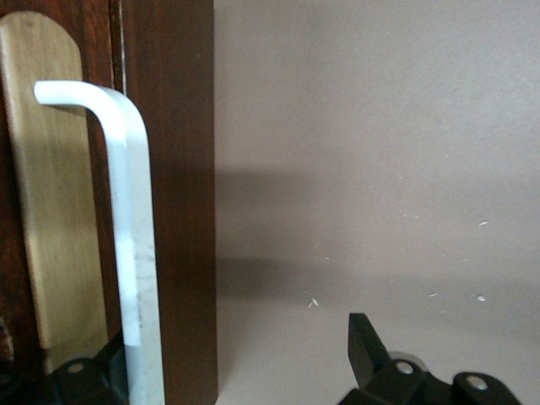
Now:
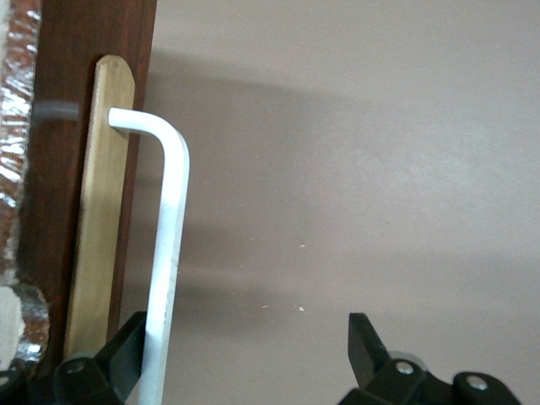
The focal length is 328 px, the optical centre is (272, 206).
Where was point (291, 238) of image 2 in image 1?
[469, 214]
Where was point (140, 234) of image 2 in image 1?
[282, 217]
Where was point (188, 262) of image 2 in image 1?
[338, 246]
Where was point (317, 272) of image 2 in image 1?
[505, 256]
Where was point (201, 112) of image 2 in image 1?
[345, 65]
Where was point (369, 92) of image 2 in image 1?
out of view
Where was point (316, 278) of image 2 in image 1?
[503, 262]
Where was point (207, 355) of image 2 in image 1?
hidden
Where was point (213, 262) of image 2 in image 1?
[367, 246]
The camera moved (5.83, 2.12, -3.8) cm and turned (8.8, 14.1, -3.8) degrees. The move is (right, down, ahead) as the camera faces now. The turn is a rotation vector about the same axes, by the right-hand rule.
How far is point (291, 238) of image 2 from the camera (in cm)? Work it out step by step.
In image 1: (469, 214)
Lens distortion: small
Corrected for the turn = (469, 214) rotated by (-8.8, -14.1, 3.8) degrees = (371, 271)
Parallax in x = 371 - 291 = 80 px
Pixels from centre = 371 - 272 = 99 px
Depth = (focal length * move right - pixels from centre * move ahead) / parallax = (328 * 5.83 - 99 * (-3.8)) / 80 = (1912.24 - (-376.2)) / 80 = 2288.44 / 80 = 28.6 cm
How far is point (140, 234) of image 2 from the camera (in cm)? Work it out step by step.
In image 1: (282, 217)
Lens distortion: small
Corrected for the turn = (282, 217) rotated by (-8.8, -14.1, 3.8) degrees = (197, 267)
Parallax in x = 197 - 140 = 57 px
Pixels from centre = 197 - 272 = -75 px
Depth = (focal length * move right - pixels from centre * move ahead) / parallax = (328 * 5.83 - (-75) * (-3.8)) / 57 = (1912.24 - 285) / 57 = 1627.24 / 57 = 28.5 cm
